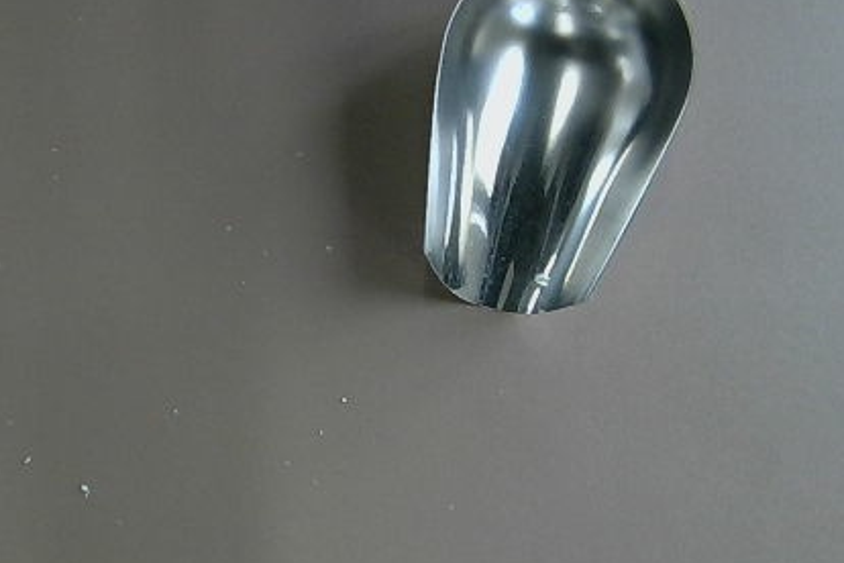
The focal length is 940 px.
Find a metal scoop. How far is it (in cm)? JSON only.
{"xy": [567, 45], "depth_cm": 37.5}
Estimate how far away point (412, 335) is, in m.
0.391
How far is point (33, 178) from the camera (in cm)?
40.3
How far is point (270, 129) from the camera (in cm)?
40.2
